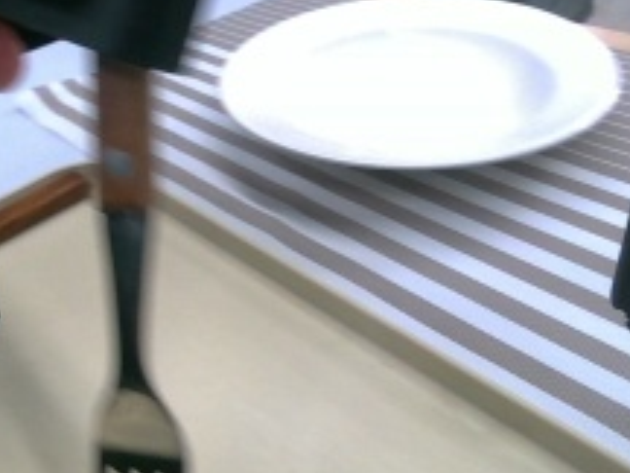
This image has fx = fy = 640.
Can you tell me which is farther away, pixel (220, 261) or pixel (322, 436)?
Pixel (220, 261) sits farther back.
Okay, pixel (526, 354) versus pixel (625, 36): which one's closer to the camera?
It's pixel (526, 354).
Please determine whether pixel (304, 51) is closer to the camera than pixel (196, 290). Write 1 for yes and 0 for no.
0
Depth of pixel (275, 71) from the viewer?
Depth: 38.0 centimetres.
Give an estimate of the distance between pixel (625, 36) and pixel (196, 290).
Around 40.6 centimetres.
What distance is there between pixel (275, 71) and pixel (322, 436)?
Approximately 23.6 centimetres.
